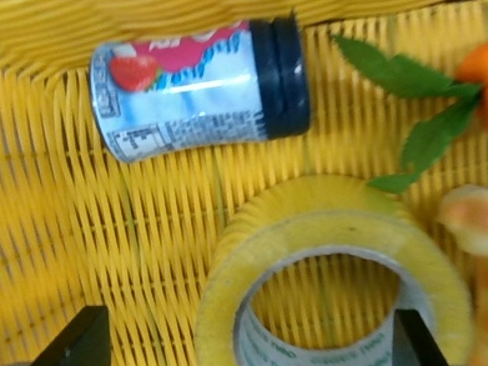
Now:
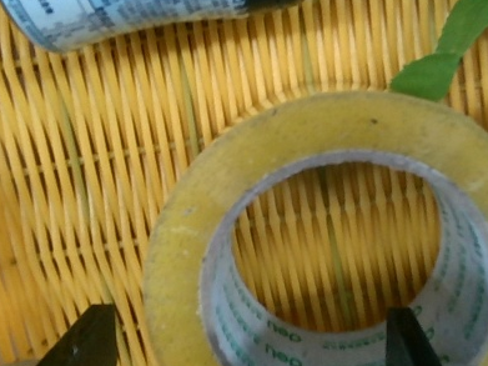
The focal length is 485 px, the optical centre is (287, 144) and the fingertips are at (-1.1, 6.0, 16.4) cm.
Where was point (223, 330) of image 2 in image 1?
[245, 355]
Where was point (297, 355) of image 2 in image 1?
out of view
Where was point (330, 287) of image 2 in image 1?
[317, 317]
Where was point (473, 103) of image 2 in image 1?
[426, 189]
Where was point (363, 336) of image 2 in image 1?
[341, 354]
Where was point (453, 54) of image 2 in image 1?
[411, 169]
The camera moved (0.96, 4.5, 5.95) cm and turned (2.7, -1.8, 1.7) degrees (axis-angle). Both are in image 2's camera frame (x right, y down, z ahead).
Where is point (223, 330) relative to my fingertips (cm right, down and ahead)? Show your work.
In image 1: (245, 355)
Lens distortion: small
With the camera's turn undone = (245, 355) rotated by (-2.7, 1.8, -1.7) degrees = (266, 383)
Parallax in y = 383 - 330 = 53 px
Pixels from centre = 383 - 144 = 239 px
Depth = (focal length * move down - pixels from centre * move ahead) / parallax = (485 * 4.5 - 239 * 5.95) / 53 = (2182.5 - 1422.05) / 53 = 760.45 / 53 = 14.3 cm
Right of the camera = (x - centre x) * depth / focal length = (223 - 287) * 14.3 / 485 = -1.9 cm
Down from the camera = (y - centre y) * depth / focal length = (330 - 144) * 14.3 / 485 = 5.5 cm
From the fingertips = (right, down, depth) - fingertips = (-1.9, 5.5, 14.3) - (-1.1, 6.0, 16.4) = (-0.8, -0.5, -2.1) cm
Is that point where the fingertips would close? yes
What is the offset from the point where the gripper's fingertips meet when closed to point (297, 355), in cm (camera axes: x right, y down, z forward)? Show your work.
In image 1: out of view, so can't triangulate
Depth by eye ≈ 16.3 cm
Right of the camera = (x - centre x) * depth / focal length = (297 - 287) * 16.3 / 485 = 0.3 cm
Down from the camera = (y - centre y) * depth / focal length = (355 - 144) * 16.3 / 485 = 7.1 cm
From the fingertips = (right, down, depth) - fingertips = (0.3, 7.1, 16.3) - (-1.1, 6.0, 16.4) = (1.4, 1.1, -0.1) cm
Is that point where the fingertips would close? maybe
